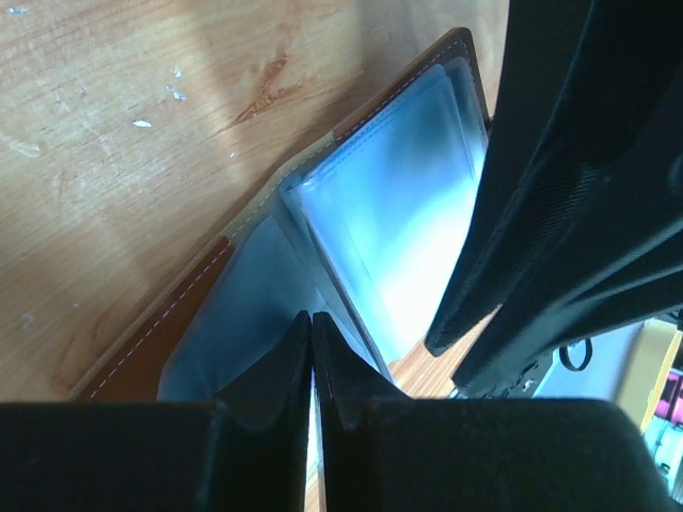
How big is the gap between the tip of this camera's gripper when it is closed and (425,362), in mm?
105

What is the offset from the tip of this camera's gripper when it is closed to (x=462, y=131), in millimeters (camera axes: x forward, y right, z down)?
(15, 52, -63)

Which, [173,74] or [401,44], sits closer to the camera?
[173,74]

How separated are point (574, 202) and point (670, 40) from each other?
34 mm

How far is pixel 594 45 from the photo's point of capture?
0.286 feet

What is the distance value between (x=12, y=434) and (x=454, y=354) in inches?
9.62

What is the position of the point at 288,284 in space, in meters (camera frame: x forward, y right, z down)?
(0.137, -0.016, 0.008)

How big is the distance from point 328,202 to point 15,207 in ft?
0.248

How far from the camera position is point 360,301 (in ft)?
0.503

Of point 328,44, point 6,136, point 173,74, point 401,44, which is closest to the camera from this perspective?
point 6,136

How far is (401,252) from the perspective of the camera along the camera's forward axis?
0.160 meters

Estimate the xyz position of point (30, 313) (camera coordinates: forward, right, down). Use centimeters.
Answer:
(9.3, -6.6, 1.2)

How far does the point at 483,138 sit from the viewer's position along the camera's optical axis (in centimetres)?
17.4

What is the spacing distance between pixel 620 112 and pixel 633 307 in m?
0.055

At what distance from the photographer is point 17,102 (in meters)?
0.082

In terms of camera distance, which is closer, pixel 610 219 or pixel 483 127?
pixel 610 219

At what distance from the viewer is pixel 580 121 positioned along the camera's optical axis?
98 millimetres

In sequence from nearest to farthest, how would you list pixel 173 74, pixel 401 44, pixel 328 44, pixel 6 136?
pixel 6 136
pixel 173 74
pixel 328 44
pixel 401 44

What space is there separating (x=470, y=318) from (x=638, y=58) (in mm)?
71

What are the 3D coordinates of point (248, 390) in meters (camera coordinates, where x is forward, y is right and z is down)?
(0.082, -0.017, 0.024)

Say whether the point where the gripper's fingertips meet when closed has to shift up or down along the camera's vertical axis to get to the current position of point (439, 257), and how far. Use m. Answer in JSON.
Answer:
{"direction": "up", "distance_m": 0.019}

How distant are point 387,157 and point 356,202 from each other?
0.057 feet

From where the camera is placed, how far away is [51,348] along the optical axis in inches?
3.88

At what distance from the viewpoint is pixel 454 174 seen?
16.7cm

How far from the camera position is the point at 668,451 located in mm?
3370

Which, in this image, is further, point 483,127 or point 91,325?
point 483,127

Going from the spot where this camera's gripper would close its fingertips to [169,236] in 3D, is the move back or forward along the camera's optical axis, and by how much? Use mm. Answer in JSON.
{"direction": "back", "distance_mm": 36}
